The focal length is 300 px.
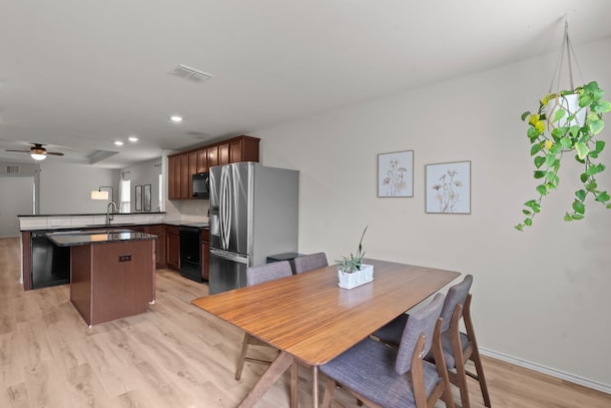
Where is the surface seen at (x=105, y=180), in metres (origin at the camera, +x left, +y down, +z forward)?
(6.77, -0.78, 10.18)

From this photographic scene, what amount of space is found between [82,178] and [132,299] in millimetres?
8403

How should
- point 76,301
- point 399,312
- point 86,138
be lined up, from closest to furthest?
1. point 399,312
2. point 76,301
3. point 86,138

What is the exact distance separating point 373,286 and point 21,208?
1249cm

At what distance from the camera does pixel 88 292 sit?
10.4ft

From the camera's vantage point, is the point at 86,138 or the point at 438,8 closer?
the point at 438,8

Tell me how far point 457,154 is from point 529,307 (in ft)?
4.49

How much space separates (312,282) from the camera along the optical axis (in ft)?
6.77

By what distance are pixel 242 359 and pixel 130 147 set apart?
5.55m

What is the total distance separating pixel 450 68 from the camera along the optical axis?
2503 mm

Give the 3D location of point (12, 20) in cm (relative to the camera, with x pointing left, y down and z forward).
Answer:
(183, -115, 188)

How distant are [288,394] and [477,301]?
5.76 ft

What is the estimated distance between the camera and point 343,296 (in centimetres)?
176

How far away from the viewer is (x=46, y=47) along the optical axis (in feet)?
7.24

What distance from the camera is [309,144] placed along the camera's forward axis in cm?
392

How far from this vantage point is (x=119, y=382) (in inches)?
84.8

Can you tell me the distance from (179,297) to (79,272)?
46.9 inches

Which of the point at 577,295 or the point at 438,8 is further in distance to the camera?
the point at 577,295

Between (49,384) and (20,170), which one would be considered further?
(20,170)

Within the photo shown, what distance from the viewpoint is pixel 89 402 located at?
1.95m

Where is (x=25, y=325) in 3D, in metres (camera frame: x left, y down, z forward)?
(2.90, 1.25, 3.12)

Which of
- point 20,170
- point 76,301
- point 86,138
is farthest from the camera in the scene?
point 20,170

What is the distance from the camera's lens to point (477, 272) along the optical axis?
2.56 meters
